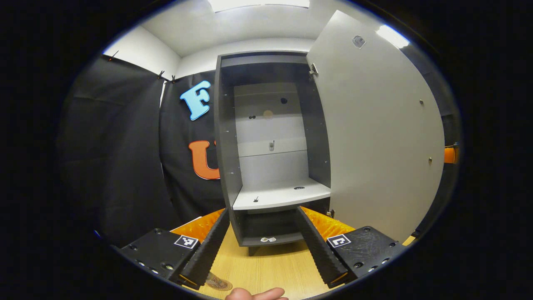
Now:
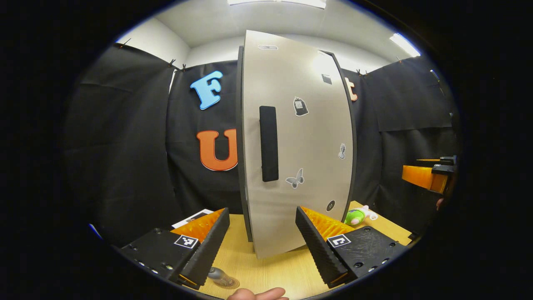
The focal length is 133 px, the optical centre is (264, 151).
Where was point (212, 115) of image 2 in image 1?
[203, 125]
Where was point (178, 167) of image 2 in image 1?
[173, 177]
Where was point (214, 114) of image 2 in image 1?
[204, 124]
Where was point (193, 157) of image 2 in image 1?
[186, 167]
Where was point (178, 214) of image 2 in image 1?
[176, 222]
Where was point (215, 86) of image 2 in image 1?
[204, 96]
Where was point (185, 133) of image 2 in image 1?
[177, 144]
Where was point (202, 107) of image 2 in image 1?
[192, 118]
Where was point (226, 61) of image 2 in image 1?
[213, 70]
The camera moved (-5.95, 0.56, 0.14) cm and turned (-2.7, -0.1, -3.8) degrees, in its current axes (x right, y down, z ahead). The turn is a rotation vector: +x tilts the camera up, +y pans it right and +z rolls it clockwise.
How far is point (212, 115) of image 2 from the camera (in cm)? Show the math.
Same point in image 1: (203, 125)
Lens distortion: too large to triangulate
Estimated depth ≈ 81.9 cm
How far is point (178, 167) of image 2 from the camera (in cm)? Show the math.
Same point in image 1: (173, 177)
Lens distortion: too large to triangulate
Estimated depth ≈ 77.1 cm
